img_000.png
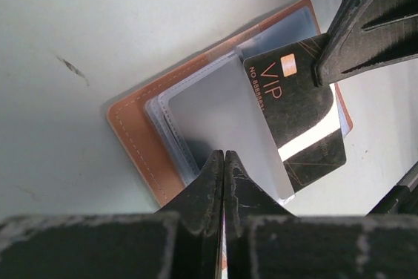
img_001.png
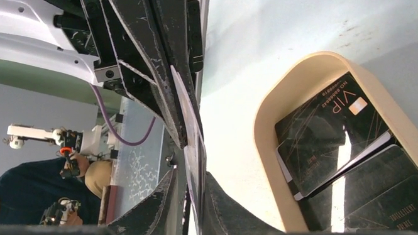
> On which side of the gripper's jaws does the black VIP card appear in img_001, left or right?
Right
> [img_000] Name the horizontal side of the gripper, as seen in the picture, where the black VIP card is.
Right
